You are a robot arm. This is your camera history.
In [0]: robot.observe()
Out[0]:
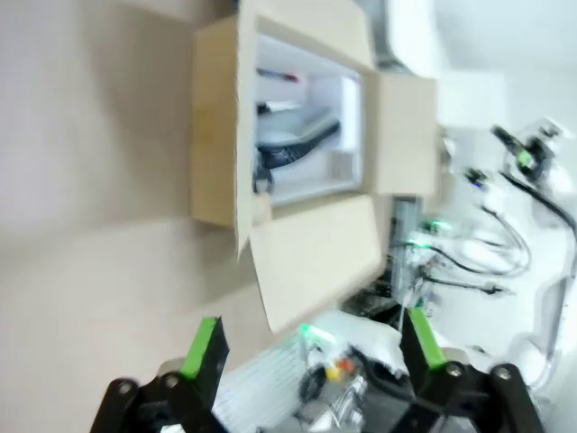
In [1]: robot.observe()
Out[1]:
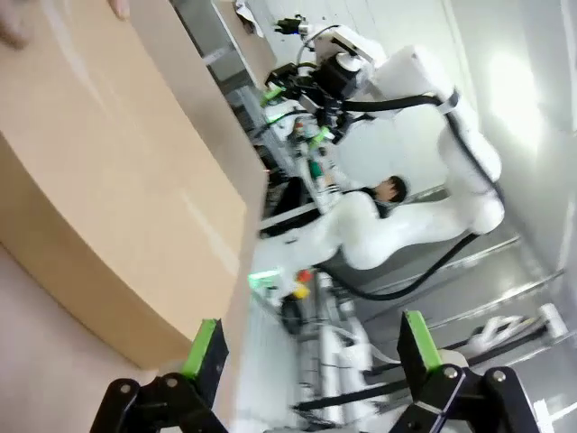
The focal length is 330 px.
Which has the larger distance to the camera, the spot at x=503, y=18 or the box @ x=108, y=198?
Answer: The spot at x=503, y=18
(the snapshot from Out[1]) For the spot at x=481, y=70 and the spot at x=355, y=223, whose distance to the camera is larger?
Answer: The spot at x=481, y=70
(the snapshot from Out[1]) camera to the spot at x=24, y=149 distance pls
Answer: Approximately 15.7 cm
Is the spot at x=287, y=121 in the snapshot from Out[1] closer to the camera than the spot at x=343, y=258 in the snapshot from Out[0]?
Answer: Nope
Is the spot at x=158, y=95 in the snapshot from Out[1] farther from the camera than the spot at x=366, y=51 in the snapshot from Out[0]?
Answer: Nope
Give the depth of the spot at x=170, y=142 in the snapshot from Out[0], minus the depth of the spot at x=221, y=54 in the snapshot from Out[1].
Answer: -123.0 cm
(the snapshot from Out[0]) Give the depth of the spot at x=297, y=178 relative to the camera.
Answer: Approximately 58.2 cm
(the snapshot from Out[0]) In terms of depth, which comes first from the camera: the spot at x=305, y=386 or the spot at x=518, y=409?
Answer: The spot at x=518, y=409
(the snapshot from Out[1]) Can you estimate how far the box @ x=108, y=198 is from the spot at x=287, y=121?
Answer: Approximately 165.0 cm
